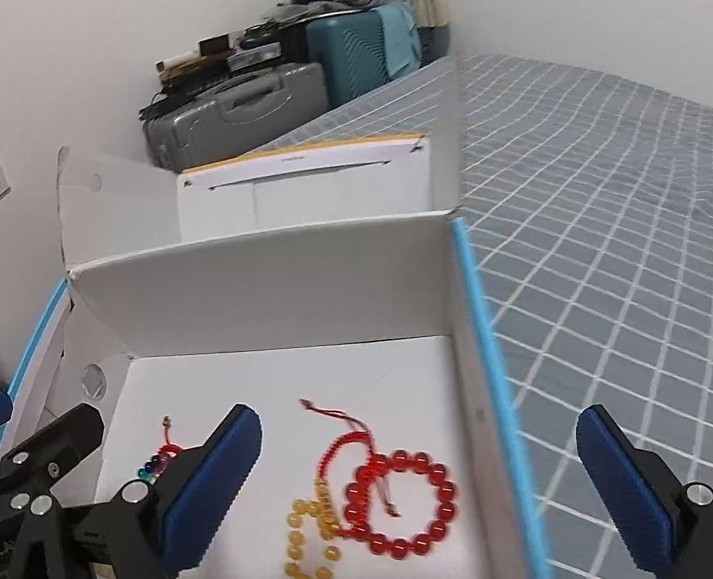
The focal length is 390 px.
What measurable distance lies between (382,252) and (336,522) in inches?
7.16

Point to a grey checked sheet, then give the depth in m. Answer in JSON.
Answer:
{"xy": [667, 243], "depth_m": 0.379}

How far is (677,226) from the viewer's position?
404mm

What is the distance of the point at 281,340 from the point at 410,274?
129 mm

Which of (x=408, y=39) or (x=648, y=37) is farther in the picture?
(x=408, y=39)

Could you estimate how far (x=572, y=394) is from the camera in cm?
25.5

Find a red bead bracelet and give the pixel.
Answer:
(406, 501)

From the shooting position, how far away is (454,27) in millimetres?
1083

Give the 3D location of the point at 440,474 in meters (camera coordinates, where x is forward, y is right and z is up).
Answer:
(0.229, 0.051, -0.120)

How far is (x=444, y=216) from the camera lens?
0.792ft

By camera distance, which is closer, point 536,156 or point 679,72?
point 536,156

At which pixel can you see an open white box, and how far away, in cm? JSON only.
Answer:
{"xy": [260, 294], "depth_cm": 29.5}

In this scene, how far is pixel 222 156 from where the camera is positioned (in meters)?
0.813

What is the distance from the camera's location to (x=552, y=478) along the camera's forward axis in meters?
0.214

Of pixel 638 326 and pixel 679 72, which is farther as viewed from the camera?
pixel 679 72

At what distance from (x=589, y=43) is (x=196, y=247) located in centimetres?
116.3

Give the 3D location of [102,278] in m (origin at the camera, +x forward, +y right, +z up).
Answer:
(0.288, -0.222, 0.011)

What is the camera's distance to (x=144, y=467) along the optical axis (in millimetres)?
262

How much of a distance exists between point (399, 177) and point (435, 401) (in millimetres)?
289

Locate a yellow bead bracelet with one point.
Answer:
[310, 543]

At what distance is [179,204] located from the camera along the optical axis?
50.0 centimetres

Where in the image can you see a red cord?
(355, 435)
